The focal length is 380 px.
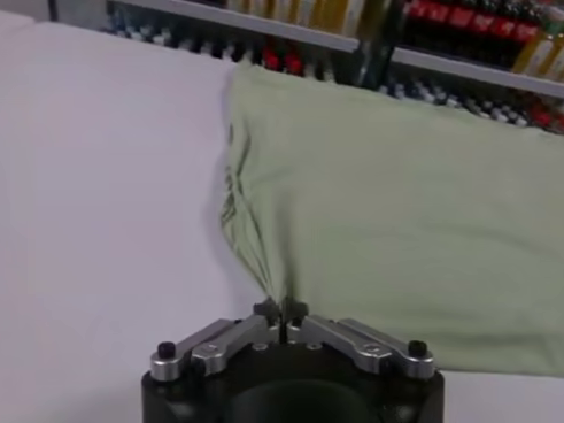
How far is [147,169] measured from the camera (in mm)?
328

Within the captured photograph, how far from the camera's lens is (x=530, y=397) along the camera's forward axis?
255mm

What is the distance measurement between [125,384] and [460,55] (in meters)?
1.446

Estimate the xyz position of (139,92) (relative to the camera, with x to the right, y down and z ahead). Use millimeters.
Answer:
(-163, -135, 422)

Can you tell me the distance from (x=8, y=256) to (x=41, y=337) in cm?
6.7

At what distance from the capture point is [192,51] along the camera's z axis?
129.6 centimetres

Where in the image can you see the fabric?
(282,301)

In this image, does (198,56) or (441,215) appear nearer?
(441,215)

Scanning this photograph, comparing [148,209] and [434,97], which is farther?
[434,97]

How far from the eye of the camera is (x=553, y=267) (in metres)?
0.353

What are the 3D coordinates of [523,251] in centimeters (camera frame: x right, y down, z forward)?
(21.9, 3.6, 35.9)

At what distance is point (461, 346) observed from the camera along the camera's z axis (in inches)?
10.73

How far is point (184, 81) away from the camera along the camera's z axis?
46.8cm

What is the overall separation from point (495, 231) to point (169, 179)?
307 mm

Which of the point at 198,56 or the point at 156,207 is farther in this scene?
the point at 198,56

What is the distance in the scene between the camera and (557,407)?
0.255 metres

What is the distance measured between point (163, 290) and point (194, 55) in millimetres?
398

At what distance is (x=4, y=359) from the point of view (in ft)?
0.628
